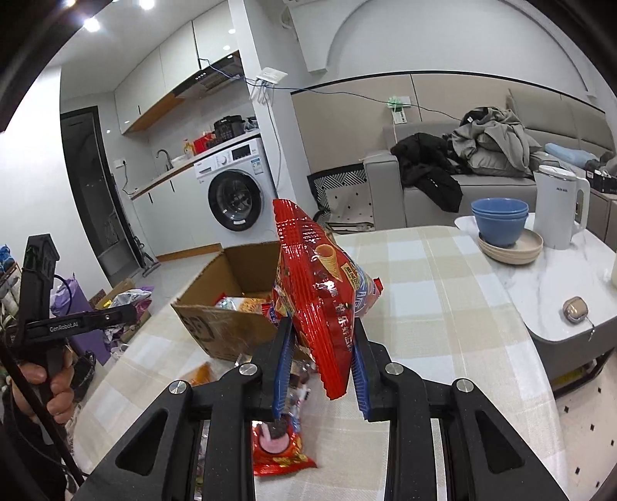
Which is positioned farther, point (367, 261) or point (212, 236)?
point (212, 236)

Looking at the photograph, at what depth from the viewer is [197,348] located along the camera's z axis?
0.333 m

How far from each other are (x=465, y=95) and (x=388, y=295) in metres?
2.051

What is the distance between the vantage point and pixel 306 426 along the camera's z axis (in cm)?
19.8

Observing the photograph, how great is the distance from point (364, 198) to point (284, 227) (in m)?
2.003

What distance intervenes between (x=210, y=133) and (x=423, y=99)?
1935mm

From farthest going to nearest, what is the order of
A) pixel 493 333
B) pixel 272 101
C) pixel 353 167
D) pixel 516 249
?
pixel 353 167, pixel 272 101, pixel 516 249, pixel 493 333

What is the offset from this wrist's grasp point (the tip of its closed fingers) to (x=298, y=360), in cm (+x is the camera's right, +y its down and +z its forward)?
(-2.1, 6.1, 9.8)

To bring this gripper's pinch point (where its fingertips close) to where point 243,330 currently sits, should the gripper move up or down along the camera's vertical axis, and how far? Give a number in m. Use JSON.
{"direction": "down", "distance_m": 0.035}

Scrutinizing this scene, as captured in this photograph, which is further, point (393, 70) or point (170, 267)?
point (170, 267)

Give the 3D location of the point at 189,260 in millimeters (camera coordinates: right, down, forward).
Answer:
(-1314, -50, 2158)

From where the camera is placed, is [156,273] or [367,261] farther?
[156,273]

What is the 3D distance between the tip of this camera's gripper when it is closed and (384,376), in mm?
60

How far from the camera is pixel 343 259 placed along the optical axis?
0.386ft

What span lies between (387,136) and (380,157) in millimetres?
578

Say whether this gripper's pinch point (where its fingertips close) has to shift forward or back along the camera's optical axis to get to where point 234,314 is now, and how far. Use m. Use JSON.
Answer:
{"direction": "forward", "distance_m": 0.102}

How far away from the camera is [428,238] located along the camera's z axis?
0.467 metres

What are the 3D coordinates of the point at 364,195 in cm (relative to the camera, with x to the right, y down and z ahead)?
(40.4, -60.6, 198.3)

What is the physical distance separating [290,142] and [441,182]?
113.9 centimetres

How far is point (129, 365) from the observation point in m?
0.321

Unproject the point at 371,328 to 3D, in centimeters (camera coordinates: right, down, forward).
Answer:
(7.1, 8.3, 29.9)

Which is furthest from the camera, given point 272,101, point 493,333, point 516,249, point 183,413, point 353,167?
point 353,167

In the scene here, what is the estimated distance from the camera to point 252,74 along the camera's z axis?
3.901ft

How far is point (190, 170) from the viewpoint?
5.532 feet

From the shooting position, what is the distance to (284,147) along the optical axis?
1.545 m

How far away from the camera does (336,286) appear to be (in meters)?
0.107

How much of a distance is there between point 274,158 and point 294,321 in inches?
65.47
